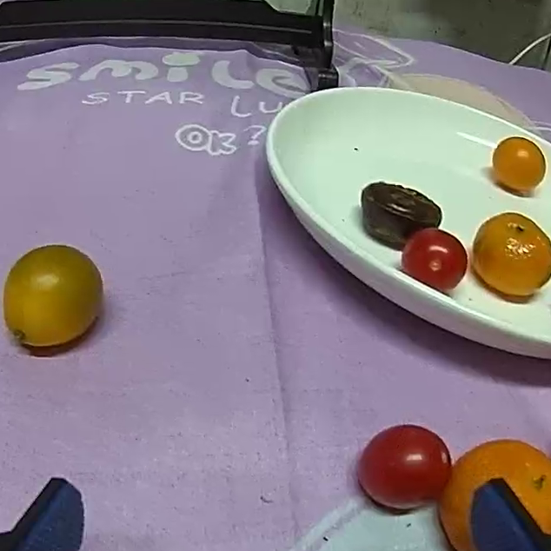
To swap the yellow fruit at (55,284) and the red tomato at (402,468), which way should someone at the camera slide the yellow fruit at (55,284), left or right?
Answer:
Right.
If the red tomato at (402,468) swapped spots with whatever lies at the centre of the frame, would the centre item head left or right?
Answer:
Right.
